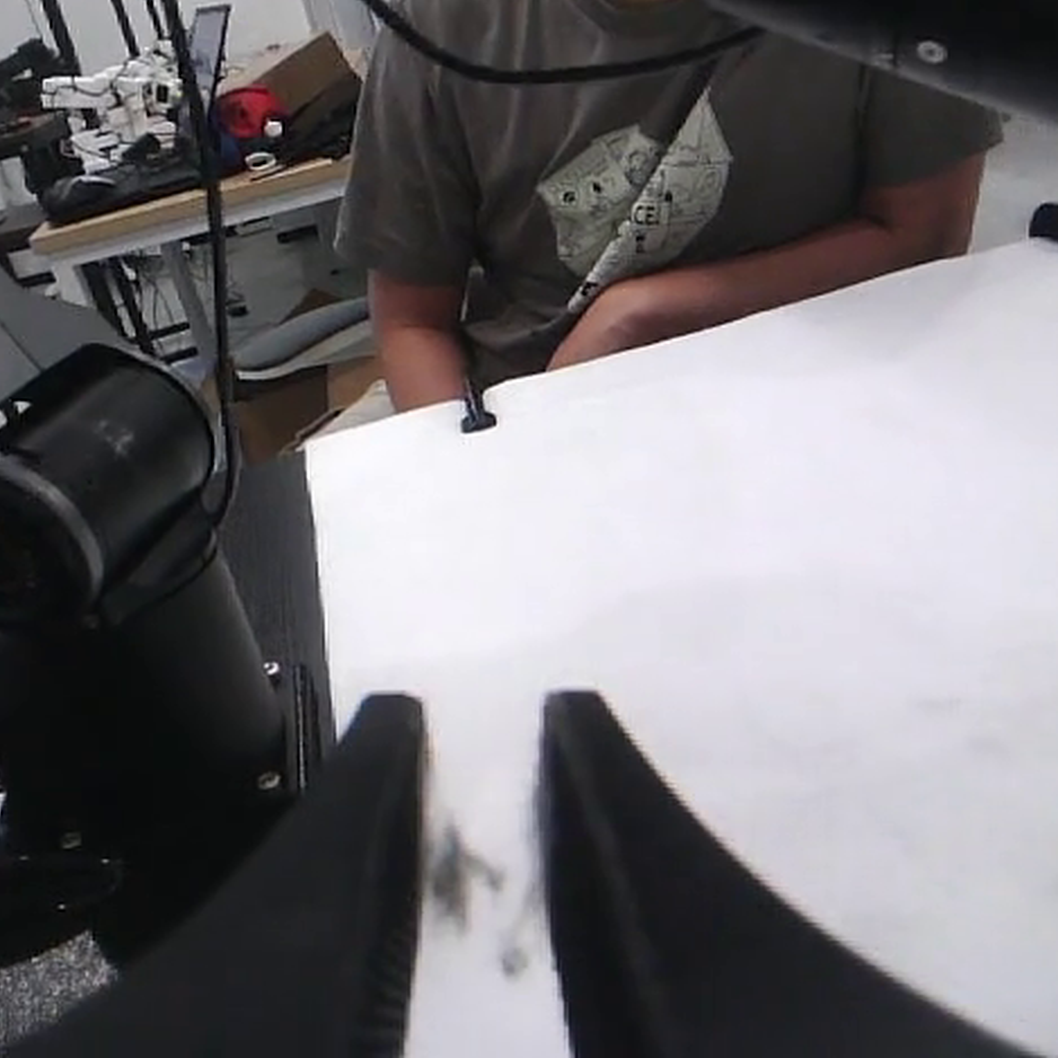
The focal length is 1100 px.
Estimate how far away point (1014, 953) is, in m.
0.294
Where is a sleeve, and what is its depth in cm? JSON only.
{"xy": [917, 131], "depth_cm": 72.0}
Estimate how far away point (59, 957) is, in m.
0.361
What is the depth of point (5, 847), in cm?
40.9
